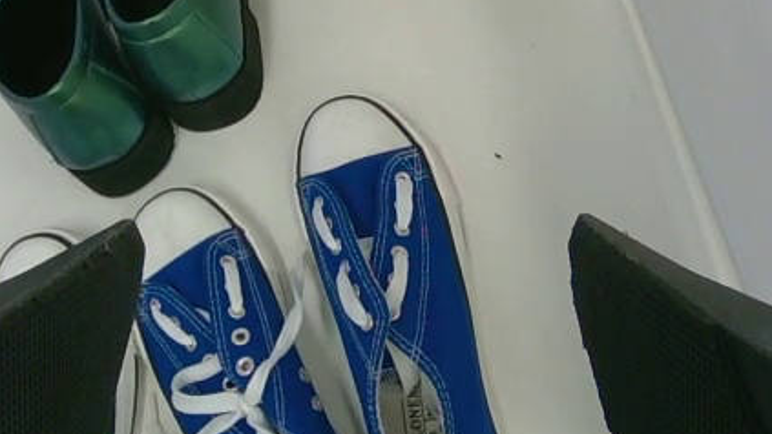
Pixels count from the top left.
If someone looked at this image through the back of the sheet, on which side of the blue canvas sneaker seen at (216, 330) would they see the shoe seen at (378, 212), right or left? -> left
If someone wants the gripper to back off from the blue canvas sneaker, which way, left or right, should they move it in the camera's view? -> right
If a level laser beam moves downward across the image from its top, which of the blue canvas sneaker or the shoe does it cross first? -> the shoe
